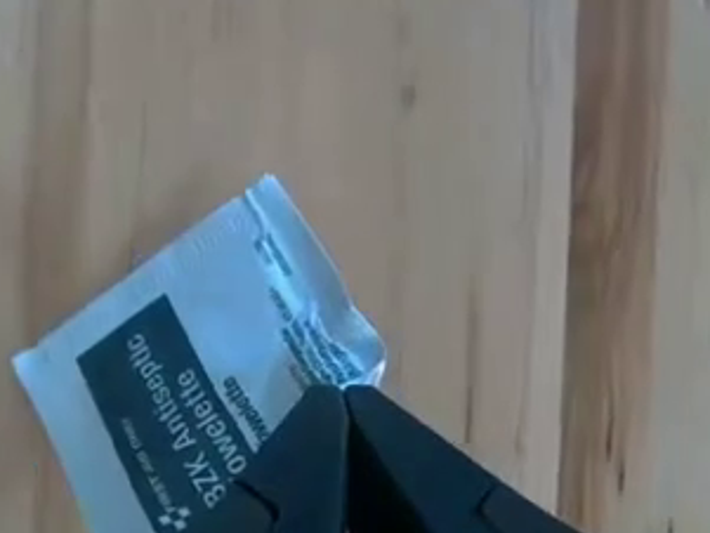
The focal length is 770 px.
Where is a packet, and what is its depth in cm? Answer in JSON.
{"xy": [166, 378], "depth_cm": 12.7}
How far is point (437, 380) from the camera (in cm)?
13.3
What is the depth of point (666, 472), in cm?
13.5
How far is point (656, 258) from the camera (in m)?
0.13
